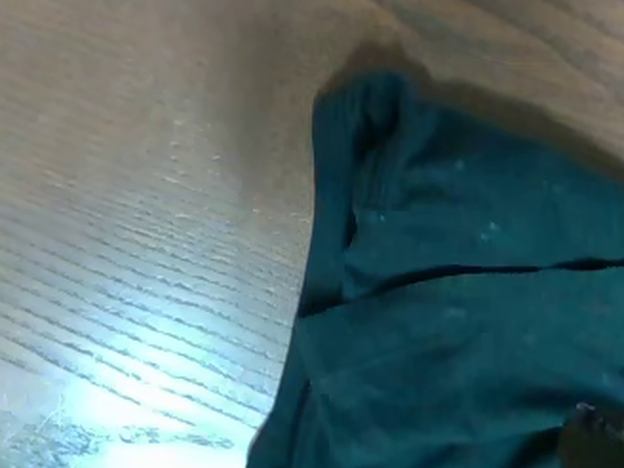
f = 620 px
the black garment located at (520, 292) left-right offset from the gripper axis	right by 9.9 cm
the black garment ahead of fingertips along the gripper's axis	13.9 cm
